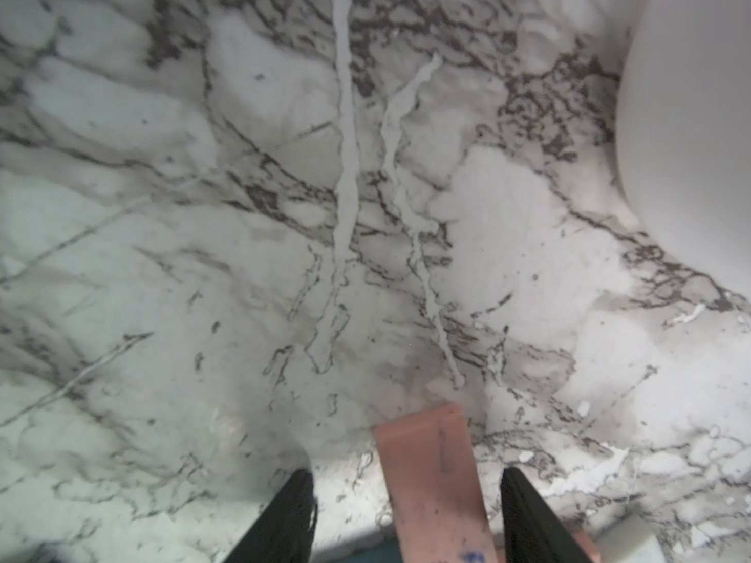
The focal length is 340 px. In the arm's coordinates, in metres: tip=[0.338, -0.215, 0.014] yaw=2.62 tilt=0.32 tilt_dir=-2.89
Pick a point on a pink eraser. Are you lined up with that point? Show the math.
Pink eraser: at (436, 497)
Where the gripper would land: (401, 483)
Error right in the picture: about 0.007 m
Error up in the picture: about 0.003 m
Picture right, in the arm's axes = (cos(yaw), sin(yaw)) = (cos(2.62), sin(2.62)) = (-0.867, 0.498)
Picture up, in the arm's axes = (-sin(yaw), cos(yaw)) = (-0.498, -0.867)
Move = error right * picture right + error up * picture up = 0.007 * (-0.867, 0.498) + 0.003 * (-0.498, -0.867) = (-0.008, 0.001) m
Target = tip + move = (0.338, -0.215) + (-0.008, 0.001) = (0.330, -0.214) m
Length of the move = sqrt((-0.008)^2 + 0.001^2) = 0.008 m
Lined up (within 0.02 m)? 0.008 < 0.02, so yes
